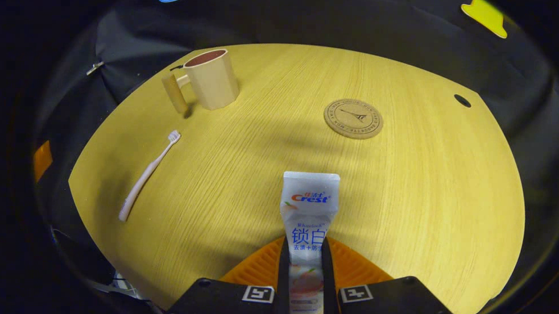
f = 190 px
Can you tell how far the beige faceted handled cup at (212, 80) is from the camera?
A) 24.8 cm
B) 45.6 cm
A

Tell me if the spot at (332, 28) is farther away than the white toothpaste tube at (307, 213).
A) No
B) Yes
B

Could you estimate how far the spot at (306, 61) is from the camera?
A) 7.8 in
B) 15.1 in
B

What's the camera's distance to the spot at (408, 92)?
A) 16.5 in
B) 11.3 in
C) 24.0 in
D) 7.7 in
B

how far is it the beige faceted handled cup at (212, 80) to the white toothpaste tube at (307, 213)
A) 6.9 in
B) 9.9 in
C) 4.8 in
B

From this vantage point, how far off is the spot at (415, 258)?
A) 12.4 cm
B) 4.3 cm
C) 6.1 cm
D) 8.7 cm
A

